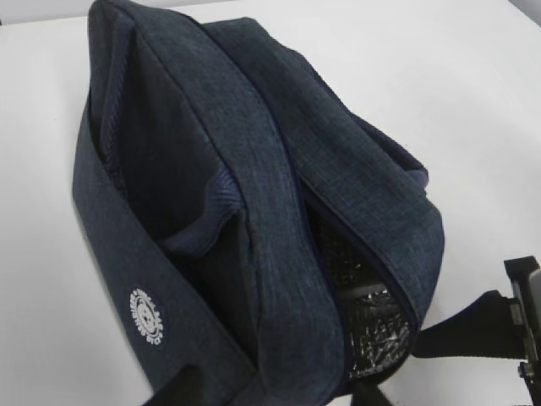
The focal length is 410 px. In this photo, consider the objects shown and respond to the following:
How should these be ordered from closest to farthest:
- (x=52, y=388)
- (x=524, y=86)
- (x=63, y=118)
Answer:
(x=52, y=388)
(x=63, y=118)
(x=524, y=86)

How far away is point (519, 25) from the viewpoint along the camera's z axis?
69.0cm

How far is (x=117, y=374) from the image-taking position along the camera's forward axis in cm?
25.5

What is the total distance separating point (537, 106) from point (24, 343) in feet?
1.980

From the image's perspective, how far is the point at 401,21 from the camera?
622 mm

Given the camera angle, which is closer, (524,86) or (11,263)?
(11,263)

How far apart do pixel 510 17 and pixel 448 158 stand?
42.9 centimetres

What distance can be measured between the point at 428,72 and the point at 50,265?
19.08 inches

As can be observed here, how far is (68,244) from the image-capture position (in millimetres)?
301

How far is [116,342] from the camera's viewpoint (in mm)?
267

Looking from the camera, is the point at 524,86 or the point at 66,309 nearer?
the point at 66,309

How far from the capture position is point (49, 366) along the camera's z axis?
0.250 meters

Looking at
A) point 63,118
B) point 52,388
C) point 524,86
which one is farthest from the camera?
point 524,86

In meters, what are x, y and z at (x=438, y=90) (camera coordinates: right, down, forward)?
(0.209, -0.123, 0.521)

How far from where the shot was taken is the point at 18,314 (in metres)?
0.265

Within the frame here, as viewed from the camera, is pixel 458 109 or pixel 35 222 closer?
pixel 35 222

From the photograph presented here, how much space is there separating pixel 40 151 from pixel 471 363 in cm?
37.5

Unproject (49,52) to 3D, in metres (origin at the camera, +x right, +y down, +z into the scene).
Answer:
(-0.226, -0.140, 0.430)

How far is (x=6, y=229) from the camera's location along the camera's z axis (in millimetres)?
299

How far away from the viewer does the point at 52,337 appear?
0.260 m

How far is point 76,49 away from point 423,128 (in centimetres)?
38.3

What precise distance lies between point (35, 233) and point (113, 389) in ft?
0.417

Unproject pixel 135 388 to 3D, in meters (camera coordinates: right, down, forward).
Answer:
(-0.081, 0.119, 0.252)
